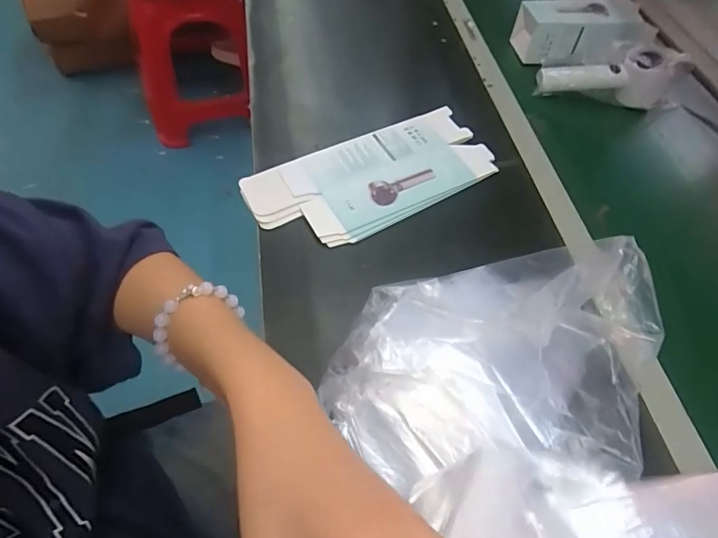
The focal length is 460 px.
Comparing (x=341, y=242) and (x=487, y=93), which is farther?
(x=487, y=93)

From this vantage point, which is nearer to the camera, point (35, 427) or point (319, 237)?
point (35, 427)

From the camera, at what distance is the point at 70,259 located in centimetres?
27.6

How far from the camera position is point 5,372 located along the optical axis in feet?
0.845

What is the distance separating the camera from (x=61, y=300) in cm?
27.2

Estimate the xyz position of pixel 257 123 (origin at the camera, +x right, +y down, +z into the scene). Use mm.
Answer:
(-122, -176, 556)

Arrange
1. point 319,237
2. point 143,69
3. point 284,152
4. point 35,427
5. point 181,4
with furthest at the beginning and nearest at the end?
1. point 143,69
2. point 181,4
3. point 284,152
4. point 319,237
5. point 35,427

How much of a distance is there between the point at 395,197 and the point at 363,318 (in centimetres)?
14.6

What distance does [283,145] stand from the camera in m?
0.519

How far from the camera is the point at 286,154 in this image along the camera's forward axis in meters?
0.510

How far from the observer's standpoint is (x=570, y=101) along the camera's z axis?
589 mm

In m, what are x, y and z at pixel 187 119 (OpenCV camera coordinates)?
(-0.509, -0.444, 1.377)

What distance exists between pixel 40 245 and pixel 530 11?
0.631 metres

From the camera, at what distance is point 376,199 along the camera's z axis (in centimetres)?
47.9

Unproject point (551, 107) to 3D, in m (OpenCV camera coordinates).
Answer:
(0.251, -0.210, 0.588)

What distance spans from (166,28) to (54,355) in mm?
1176

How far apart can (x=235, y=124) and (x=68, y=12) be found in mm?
569

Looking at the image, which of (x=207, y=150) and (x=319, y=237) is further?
(x=207, y=150)

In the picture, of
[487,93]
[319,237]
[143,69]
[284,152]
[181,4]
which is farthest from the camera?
[143,69]

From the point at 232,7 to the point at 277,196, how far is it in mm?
953

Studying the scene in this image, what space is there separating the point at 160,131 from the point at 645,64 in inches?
49.78

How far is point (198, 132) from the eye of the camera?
140.0 centimetres

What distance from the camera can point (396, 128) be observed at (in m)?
0.539
